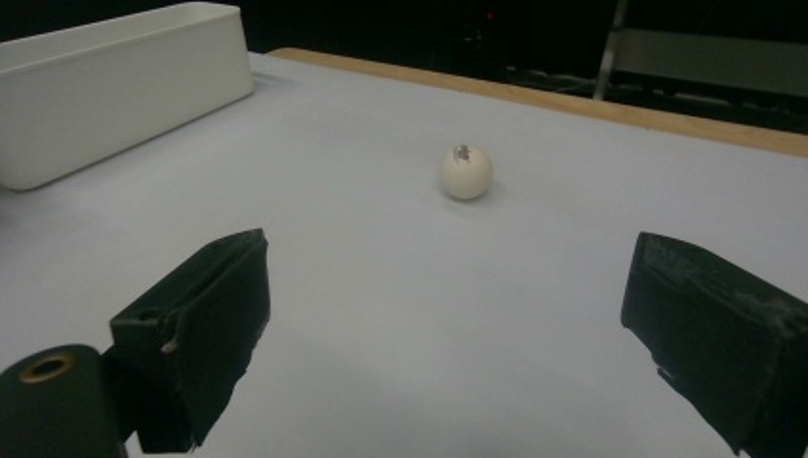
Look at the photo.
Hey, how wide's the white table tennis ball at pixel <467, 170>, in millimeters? 37 mm
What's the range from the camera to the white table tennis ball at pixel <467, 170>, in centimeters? 29.7 cm
